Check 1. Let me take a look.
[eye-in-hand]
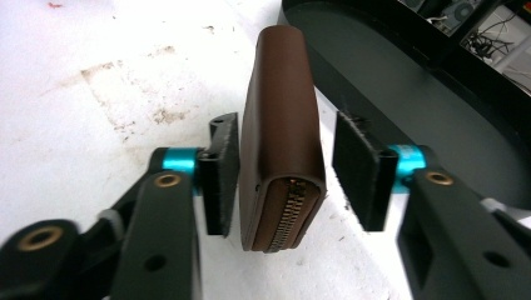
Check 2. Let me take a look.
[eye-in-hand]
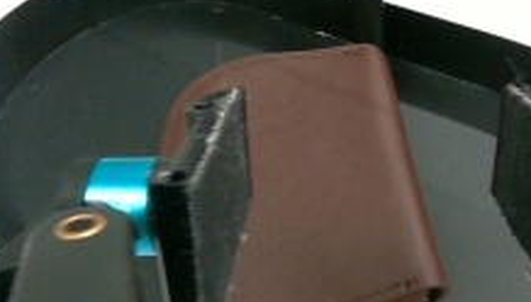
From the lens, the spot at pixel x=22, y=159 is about 23.2 centimetres away.
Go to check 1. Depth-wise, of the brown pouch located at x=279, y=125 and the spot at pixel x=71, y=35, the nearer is the brown pouch located at x=279, y=125.
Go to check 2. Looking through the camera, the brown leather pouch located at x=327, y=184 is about 16.3 centimetres away.
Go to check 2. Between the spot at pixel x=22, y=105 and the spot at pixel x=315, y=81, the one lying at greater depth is the spot at pixel x=22, y=105.
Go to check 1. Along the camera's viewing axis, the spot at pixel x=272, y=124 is 10.1 centimetres out.
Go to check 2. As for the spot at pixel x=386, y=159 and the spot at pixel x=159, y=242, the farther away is the spot at pixel x=386, y=159.
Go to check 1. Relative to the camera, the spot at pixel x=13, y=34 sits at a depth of 21.5 centimetres.
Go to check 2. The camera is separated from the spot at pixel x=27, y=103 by 25.1 centimetres.
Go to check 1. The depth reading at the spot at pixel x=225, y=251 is 15.6 centimetres.
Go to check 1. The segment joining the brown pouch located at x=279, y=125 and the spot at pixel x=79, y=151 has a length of 14.4 centimetres.
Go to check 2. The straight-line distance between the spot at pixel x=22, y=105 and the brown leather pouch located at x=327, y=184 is 15.6 centimetres.
